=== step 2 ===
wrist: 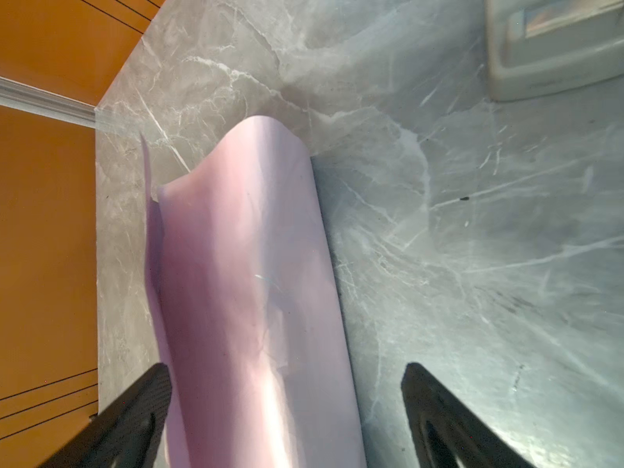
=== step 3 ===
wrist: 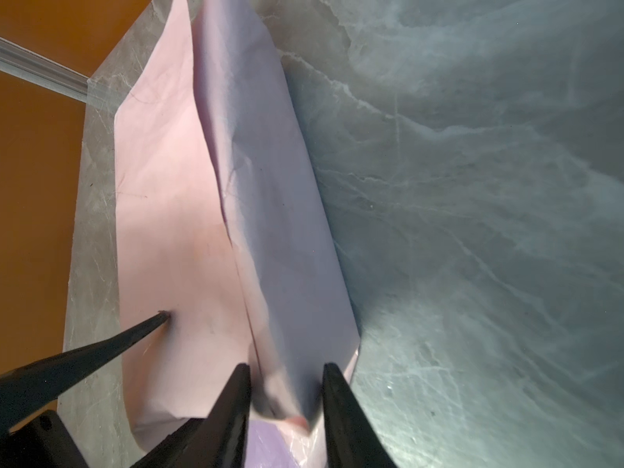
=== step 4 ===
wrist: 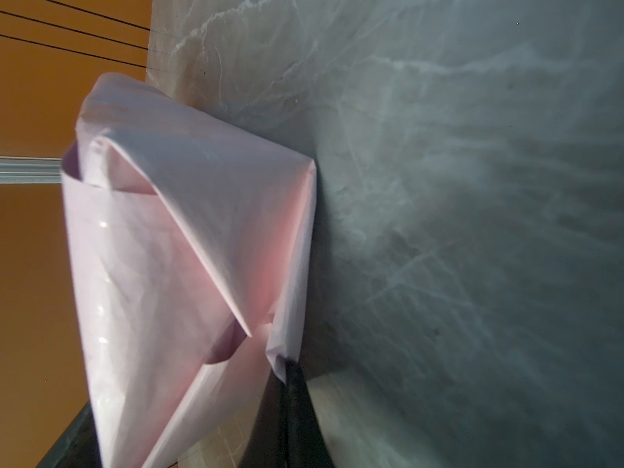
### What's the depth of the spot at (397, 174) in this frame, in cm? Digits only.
8

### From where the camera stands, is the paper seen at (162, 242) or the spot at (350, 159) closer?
paper seen at (162, 242)

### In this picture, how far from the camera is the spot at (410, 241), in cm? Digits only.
8

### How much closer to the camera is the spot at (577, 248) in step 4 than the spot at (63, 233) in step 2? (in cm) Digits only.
51

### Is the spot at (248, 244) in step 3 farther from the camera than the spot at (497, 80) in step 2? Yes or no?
no

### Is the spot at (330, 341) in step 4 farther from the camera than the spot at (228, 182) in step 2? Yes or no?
no

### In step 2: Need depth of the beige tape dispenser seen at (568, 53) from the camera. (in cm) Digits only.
12

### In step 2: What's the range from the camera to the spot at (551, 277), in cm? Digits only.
14

